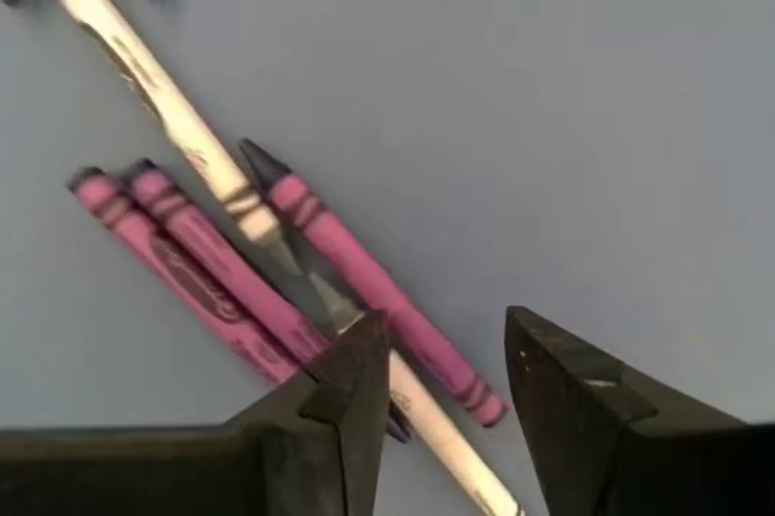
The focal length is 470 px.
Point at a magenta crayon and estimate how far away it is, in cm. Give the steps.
Location: (292, 195)
Edges: (241, 141), (498, 421)
Size in pixels = sqrt((498 - 241)^2 + (421 - 141)^2) = 380 px
True size: about 9.3 cm
Depth = focal length * true size / size in pixels = 470 * 9.3 / 380 = 11.5 cm
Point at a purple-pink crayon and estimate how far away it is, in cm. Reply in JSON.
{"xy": [106, 201], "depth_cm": 10.4}
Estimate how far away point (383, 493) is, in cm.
12.4
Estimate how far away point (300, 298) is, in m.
0.116
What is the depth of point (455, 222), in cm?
11.8
